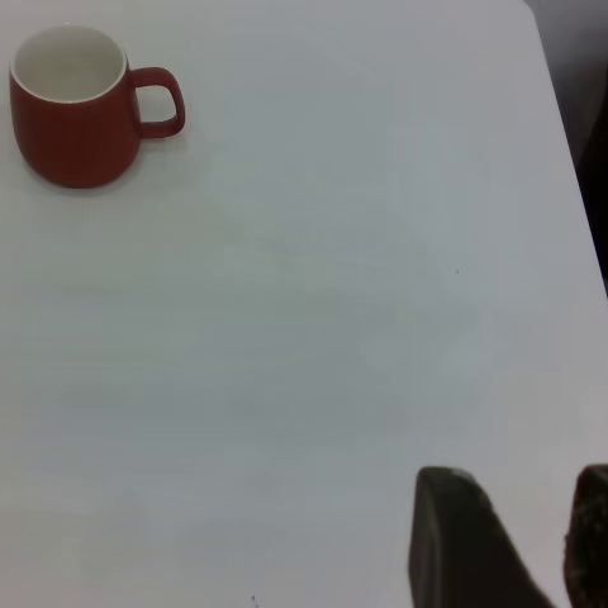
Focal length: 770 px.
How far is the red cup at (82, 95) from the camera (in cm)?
52.1
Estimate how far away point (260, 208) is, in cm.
58.3
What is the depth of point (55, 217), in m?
0.57
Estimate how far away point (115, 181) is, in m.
0.59
